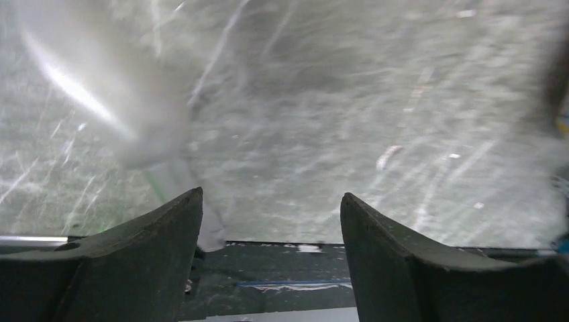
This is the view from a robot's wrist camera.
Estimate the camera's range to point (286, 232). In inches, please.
The camera is 12.3in from point (286, 232).
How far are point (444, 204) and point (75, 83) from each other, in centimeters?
Roughly 38.4cm in a straight line.
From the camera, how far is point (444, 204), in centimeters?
It's 35.0cm away.
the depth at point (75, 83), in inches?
Estimated at 7.5in.
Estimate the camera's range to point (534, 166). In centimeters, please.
Somewhere near 35.1cm.
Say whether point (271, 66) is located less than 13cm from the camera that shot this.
Nope
